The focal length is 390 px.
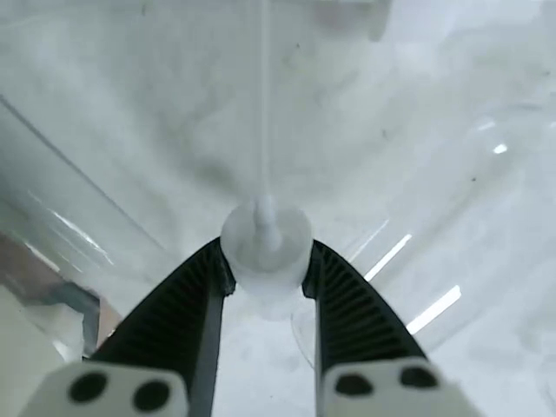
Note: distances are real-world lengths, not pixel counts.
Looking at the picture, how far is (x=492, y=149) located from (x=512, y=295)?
0.065 meters

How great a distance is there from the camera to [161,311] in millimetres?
97

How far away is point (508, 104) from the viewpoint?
0.406 feet

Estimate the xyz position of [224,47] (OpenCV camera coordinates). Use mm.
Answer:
(-18, -48, 116)

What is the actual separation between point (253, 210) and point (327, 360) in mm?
53

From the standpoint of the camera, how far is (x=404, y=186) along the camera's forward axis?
0.445 ft

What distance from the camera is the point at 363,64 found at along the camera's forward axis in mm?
118

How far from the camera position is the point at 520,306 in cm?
16.0

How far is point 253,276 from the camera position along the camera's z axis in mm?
117

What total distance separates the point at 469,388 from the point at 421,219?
0.095 metres

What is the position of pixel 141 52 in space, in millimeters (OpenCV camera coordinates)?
(-43, -46, 117)

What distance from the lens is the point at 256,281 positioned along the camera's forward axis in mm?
119

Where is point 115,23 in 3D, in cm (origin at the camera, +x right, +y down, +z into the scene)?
(-5.0, -5.4, 11.4)

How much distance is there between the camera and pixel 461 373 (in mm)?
177

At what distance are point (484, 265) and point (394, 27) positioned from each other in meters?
0.094

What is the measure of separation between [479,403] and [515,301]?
0.061m

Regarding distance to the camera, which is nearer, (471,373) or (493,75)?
(493,75)

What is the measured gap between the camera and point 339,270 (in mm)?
117

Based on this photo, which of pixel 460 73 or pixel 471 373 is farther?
pixel 471 373

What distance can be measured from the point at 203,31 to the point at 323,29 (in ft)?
0.114
